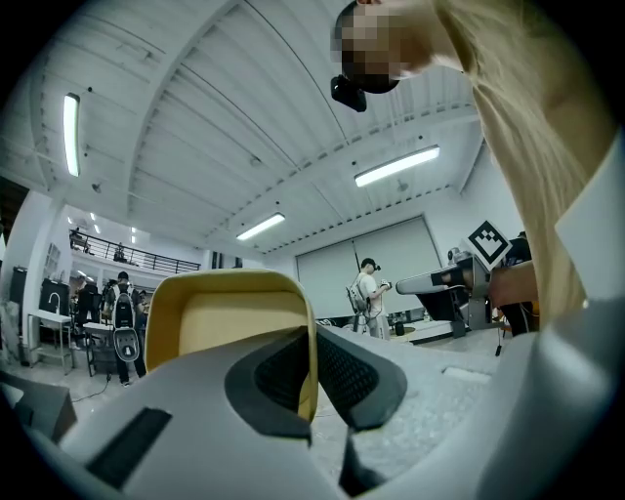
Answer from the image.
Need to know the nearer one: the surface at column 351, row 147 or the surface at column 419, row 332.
The surface at column 351, row 147.
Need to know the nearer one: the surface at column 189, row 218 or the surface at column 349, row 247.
The surface at column 189, row 218.
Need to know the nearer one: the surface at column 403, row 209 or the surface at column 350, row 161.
The surface at column 350, row 161.
